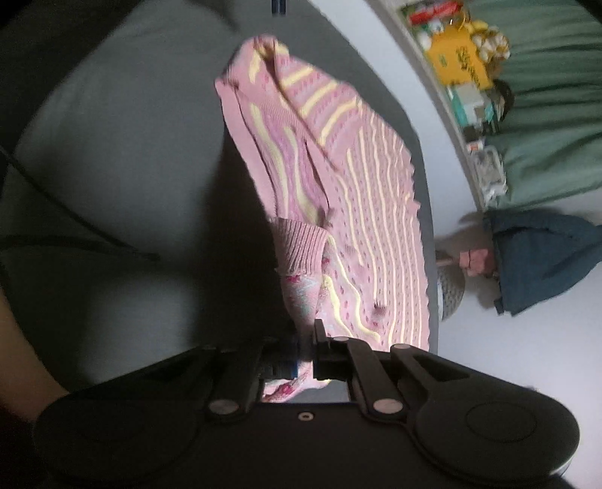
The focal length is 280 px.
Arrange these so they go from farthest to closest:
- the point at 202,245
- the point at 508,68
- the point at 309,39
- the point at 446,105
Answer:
the point at 508,68, the point at 446,105, the point at 309,39, the point at 202,245

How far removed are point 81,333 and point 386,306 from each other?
391 mm

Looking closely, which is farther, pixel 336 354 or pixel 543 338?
pixel 543 338

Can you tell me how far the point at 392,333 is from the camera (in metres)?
0.426

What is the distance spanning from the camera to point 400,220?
0.526 meters

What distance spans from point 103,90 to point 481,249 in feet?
5.296

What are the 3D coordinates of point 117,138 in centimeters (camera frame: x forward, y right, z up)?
(15.0, -13.2, 8.5)

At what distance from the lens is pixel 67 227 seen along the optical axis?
4.87 inches

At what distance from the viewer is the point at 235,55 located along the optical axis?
0.240 m

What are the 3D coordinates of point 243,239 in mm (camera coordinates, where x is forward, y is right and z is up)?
(233, -53, 18)

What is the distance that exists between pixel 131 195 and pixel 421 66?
76.9cm

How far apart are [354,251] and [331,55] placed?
381 millimetres

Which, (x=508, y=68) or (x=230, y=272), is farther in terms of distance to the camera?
(x=508, y=68)

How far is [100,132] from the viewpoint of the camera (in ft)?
0.458

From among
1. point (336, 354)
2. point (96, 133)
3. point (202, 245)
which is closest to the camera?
point (336, 354)

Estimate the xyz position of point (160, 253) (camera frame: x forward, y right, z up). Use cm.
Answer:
(17.4, -10.0, 0.5)

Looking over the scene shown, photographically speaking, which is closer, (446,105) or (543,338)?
(446,105)

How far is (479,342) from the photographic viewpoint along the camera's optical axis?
4.834 ft

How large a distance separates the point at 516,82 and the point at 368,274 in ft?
5.433

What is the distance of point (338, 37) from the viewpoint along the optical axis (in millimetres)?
473

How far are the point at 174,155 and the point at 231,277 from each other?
107mm

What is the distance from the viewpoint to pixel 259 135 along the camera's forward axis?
0.793ft

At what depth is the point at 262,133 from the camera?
245 mm
